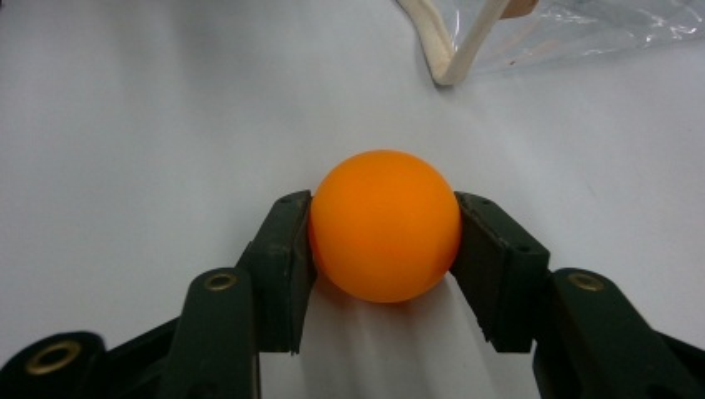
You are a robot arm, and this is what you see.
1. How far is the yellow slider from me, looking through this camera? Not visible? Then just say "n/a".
n/a
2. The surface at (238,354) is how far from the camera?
roughly 4.9 cm
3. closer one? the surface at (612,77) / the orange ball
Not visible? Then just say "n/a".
the orange ball
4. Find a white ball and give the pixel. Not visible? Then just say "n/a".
n/a
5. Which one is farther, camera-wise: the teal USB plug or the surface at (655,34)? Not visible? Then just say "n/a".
n/a
